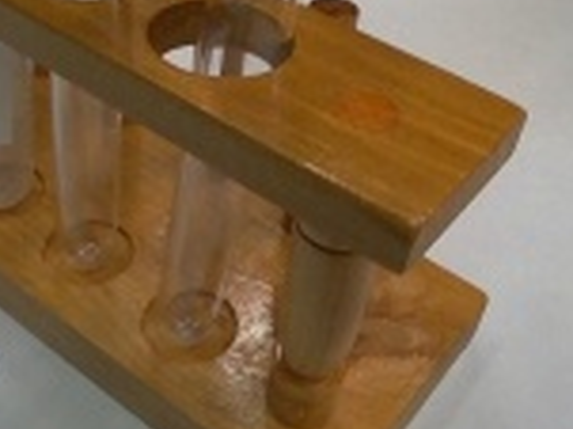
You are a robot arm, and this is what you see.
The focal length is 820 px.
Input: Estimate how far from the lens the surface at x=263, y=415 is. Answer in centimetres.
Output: 16.1 cm
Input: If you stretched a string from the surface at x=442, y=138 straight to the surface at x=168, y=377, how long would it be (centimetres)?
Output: 7.9 cm
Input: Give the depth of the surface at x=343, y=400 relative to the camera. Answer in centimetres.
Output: 16.4 cm
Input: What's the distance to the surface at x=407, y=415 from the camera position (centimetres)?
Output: 16.8 cm
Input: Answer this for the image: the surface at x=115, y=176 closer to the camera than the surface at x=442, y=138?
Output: No
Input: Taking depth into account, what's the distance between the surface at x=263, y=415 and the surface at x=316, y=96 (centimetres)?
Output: 7.1 cm
